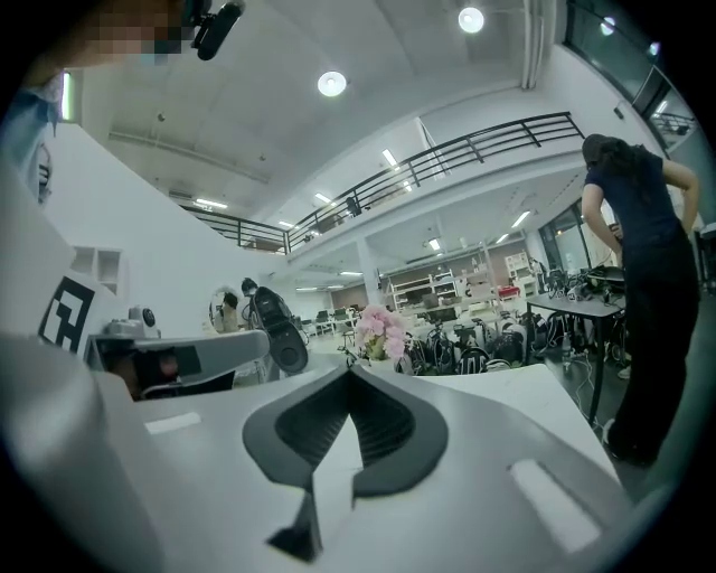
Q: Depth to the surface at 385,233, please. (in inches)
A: roughly 129.7 in
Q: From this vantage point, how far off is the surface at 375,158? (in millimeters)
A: roughly 4676 mm
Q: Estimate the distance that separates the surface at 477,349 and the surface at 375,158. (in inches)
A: roughly 226.2 in
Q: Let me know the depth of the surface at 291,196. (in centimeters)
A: roughly 496.0 cm
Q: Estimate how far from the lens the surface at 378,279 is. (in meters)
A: roughly 3.139 m
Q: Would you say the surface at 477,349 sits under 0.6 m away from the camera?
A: no
